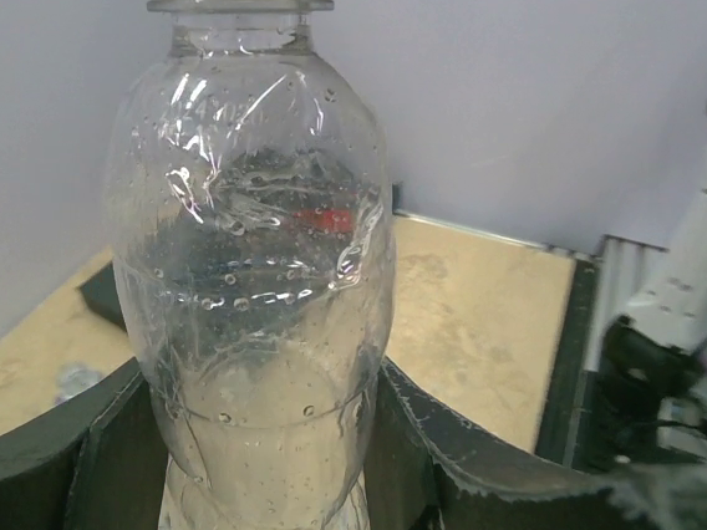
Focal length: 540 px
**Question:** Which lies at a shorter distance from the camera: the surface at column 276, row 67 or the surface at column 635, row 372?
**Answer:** surface at column 276, row 67

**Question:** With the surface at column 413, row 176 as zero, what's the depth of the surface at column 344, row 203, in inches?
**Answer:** -32.7

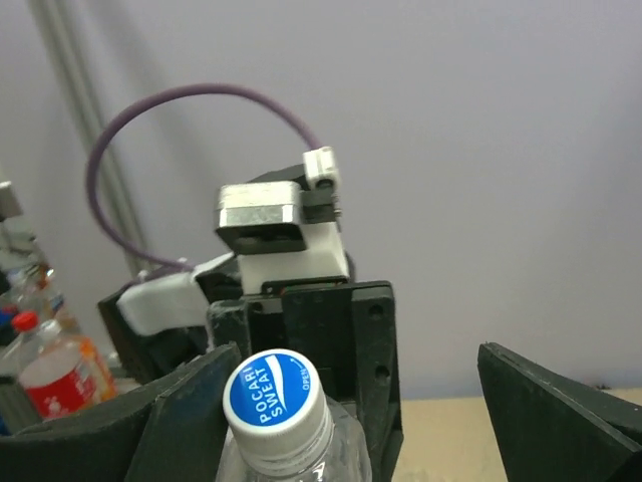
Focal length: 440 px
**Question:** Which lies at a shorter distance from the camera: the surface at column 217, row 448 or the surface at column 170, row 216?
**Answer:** surface at column 217, row 448

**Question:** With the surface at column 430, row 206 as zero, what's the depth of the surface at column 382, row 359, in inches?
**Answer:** -18.2

